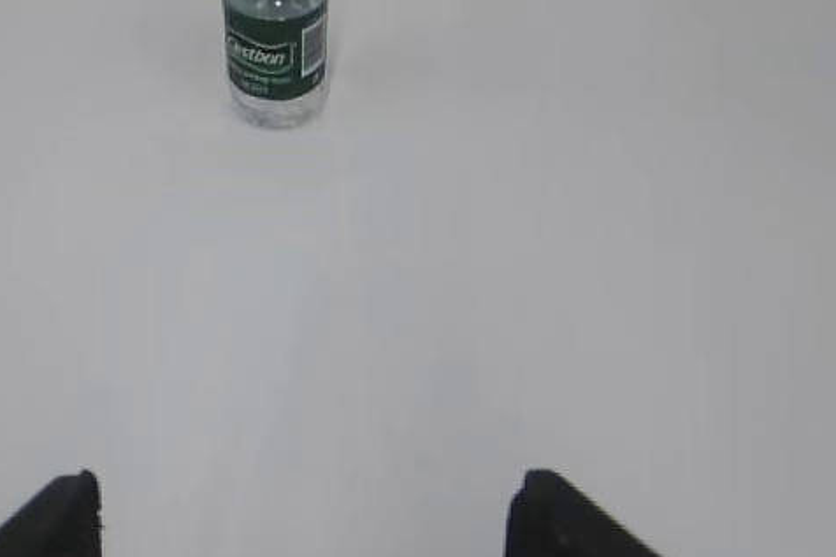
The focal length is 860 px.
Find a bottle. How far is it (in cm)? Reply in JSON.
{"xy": [271, 34], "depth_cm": 44.9}
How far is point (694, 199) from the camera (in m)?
0.478
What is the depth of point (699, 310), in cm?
43.4
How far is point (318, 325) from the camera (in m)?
0.428
